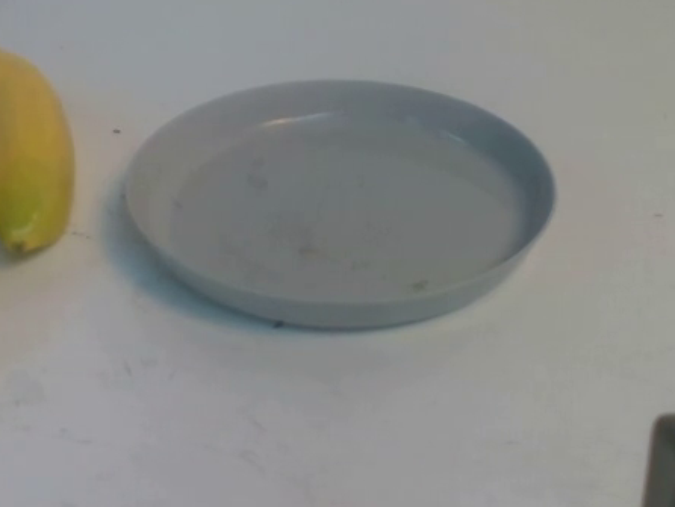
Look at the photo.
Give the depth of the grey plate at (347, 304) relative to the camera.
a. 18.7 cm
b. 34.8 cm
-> b
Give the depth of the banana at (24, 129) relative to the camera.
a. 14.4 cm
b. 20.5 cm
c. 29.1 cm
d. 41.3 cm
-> d
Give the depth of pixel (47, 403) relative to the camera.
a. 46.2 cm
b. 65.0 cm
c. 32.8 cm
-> c
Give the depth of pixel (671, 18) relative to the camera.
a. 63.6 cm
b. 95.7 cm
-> a
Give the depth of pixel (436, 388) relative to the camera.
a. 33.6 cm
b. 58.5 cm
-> a
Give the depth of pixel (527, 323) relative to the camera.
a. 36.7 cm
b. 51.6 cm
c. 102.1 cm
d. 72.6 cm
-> a
